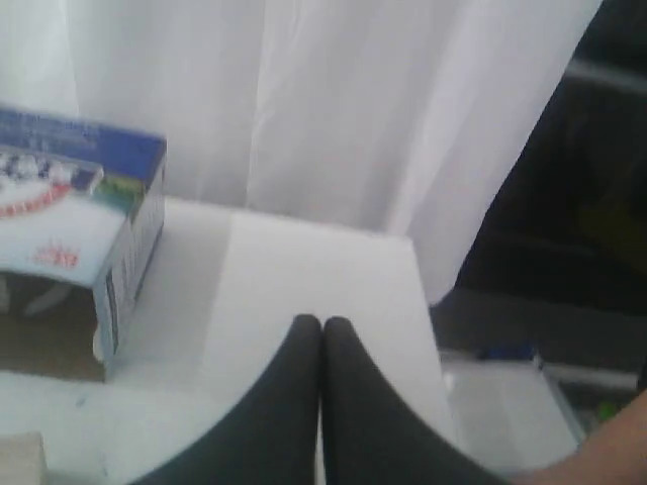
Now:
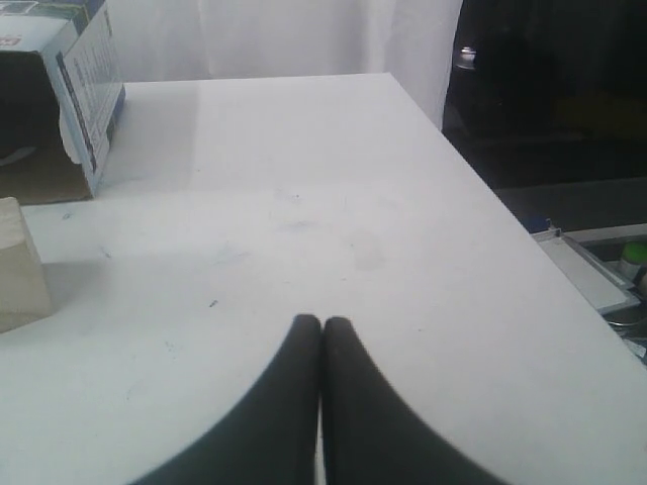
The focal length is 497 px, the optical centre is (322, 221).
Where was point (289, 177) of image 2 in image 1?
hidden
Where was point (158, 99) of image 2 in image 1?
[191, 237]
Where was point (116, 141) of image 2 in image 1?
[142, 296]
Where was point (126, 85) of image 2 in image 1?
[166, 208]
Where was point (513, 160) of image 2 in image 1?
[519, 264]
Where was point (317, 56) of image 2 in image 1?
[351, 200]
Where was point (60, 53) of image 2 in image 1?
[110, 268]
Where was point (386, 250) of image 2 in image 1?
out of view
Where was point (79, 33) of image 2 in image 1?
[132, 223]
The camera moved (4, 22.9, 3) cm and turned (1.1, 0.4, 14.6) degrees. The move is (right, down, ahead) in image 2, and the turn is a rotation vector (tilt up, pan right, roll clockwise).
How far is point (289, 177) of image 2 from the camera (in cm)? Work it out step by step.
Same point in image 1: hidden, so can't triangulate
Estimated depth ≈ 48.5 cm
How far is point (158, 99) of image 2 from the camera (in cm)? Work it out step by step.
Same point in image 1: (191, 237)
Lens distortion: small
Corrected for the turn = (191, 237) rotated by (-1.1, -0.4, -14.6) degrees = (197, 280)
Parallax in y = 280 - 99 = 181 px
Pixels from centre = 280 - 221 = 59 px
Depth = (focal length * move down - pixels from centre * move ahead) / parallax = (497 * 22.9 - 59 * 3) / 181 = (11381.3 - 177) / 181 = 11204.3 / 181 = 61.9 cm
